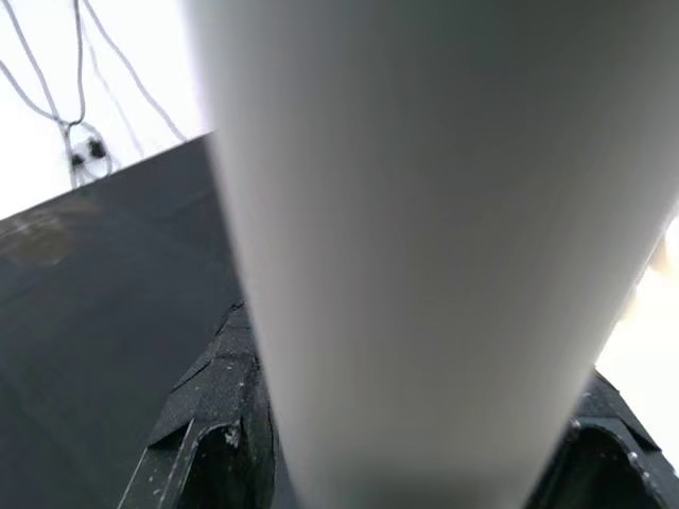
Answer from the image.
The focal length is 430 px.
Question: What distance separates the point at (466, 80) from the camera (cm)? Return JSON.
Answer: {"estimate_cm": 3.9}

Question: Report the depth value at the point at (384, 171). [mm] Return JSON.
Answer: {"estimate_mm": 43}

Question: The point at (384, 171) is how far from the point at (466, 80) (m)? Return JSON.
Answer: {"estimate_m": 0.011}

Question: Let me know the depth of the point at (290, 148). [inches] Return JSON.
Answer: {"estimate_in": 1.8}

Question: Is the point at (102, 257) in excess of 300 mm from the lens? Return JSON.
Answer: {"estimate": true}

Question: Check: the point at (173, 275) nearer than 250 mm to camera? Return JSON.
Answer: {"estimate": false}

